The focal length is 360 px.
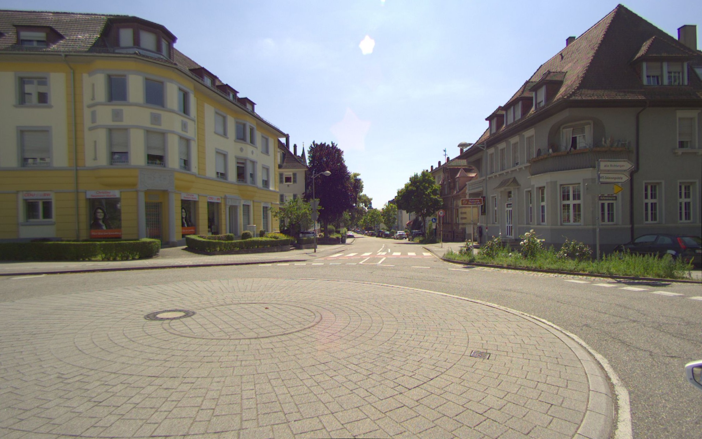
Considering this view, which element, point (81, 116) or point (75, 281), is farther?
point (81, 116)

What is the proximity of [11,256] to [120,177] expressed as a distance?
6.78m

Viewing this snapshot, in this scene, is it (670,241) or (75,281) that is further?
(670,241)

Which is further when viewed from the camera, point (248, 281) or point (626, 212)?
point (626, 212)

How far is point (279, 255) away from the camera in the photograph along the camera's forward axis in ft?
63.4

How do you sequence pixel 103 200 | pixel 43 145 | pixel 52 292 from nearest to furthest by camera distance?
pixel 52 292 → pixel 43 145 → pixel 103 200

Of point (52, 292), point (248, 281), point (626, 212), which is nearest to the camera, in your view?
point (52, 292)

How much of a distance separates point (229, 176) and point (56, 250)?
15453 mm

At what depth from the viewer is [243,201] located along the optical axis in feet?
107

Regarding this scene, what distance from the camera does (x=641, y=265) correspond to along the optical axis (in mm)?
12141

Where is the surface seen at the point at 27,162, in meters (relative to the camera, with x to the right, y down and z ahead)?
(-18.99, -3.32, 20.97)

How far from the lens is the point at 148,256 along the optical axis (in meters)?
16.5

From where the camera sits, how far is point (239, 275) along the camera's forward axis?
11.2 m

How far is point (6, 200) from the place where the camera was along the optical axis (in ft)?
67.8

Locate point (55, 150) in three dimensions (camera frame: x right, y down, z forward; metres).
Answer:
(-17.40, -4.03, 21.03)

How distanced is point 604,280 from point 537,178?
1216 centimetres

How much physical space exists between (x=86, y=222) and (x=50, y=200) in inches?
281

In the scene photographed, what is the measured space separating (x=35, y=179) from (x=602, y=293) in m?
27.6

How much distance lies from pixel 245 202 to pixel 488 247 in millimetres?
23675

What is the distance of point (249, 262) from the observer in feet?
50.8

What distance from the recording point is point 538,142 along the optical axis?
2271 centimetres

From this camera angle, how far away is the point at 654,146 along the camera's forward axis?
793 inches

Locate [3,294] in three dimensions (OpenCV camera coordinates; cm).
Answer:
(-758, 150, 778)
